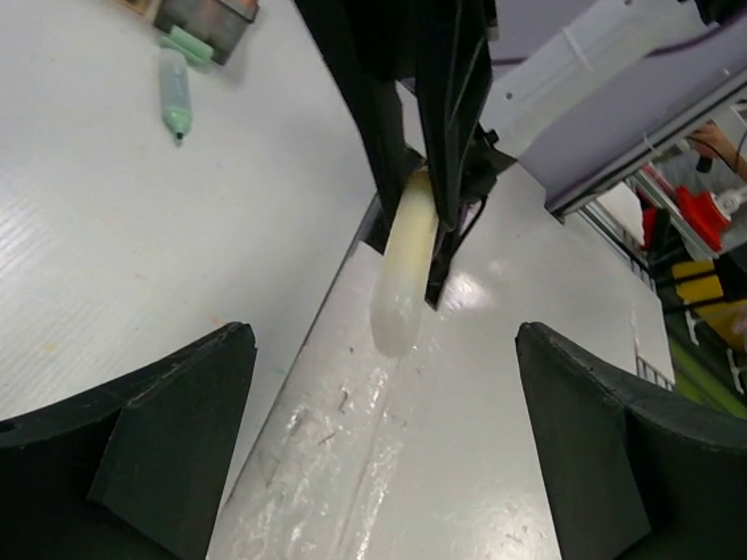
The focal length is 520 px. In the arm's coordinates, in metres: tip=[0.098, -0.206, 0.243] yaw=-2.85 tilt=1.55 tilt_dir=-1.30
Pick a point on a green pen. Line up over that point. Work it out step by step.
Green pen: at (171, 61)
Where the gripper would land: (138, 503)
Offset right in the picture ≈ -0.083 m (measured in the arm's xy plane; from this camera angle, the point appears right of the landing spot)
Offset up in the picture ≈ 0.366 m
Picture right, in the arm's axes = (cos(yaw), sin(yaw)) = (cos(-2.85), sin(-2.85)) = (-0.958, -0.287)
Picture up, in the arm's axes = (-sin(yaw), cos(yaw)) = (0.287, -0.958)
Move = offset right × picture right + offset up × picture up = -0.083 × (-0.958, -0.287) + 0.366 × (0.287, -0.958) = (0.185, -0.327) m
Target = tip + move = (0.098, -0.206) + (0.185, -0.327) = (0.283, -0.533) m
Distance to move = √(0.185² + (-0.327)²) = 0.376 m
Already lined up (within 0.02 m)? 0.376 ≥ 0.02, so no
